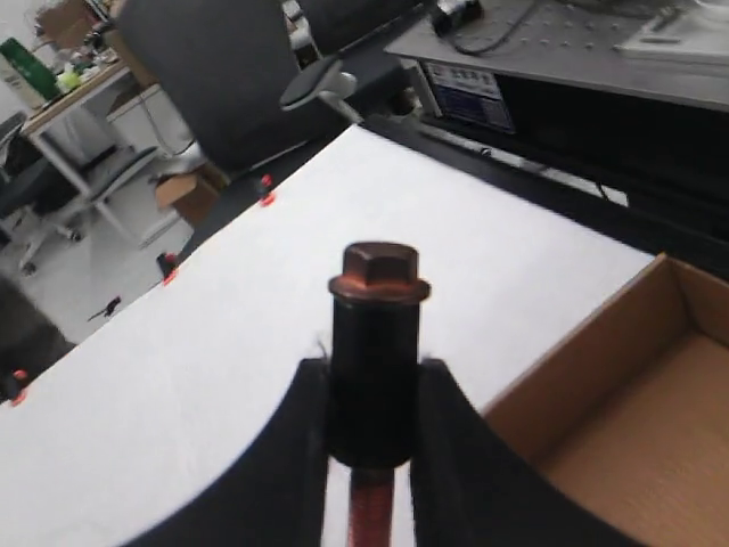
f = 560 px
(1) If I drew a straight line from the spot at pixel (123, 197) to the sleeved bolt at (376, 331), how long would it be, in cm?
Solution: 344.2
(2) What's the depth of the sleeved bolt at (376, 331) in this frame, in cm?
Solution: 10.0
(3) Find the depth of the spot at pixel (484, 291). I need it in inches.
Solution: 14.0
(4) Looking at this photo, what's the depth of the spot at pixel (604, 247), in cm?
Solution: 33.3
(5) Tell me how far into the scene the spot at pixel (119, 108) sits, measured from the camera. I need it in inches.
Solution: 93.8
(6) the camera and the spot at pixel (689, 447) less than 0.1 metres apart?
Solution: No.
